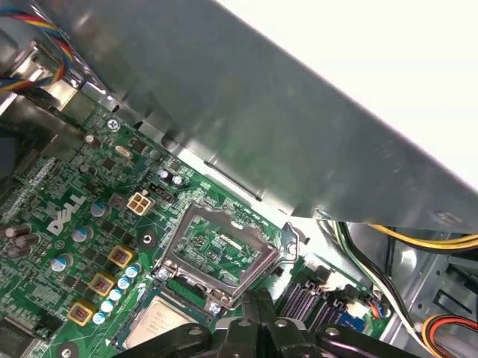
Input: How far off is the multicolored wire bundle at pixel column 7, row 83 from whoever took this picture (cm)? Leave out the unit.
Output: 12.3
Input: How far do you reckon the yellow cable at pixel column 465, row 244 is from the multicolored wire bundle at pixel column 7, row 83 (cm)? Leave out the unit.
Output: 21.4
